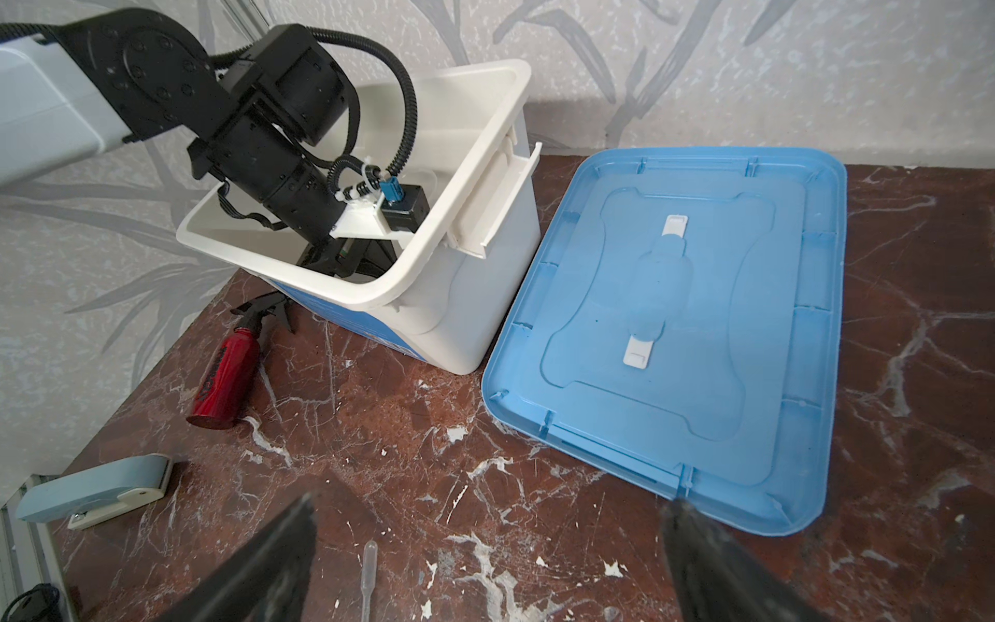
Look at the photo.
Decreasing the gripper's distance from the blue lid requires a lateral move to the right.
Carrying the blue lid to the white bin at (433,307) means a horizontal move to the left in the frame.
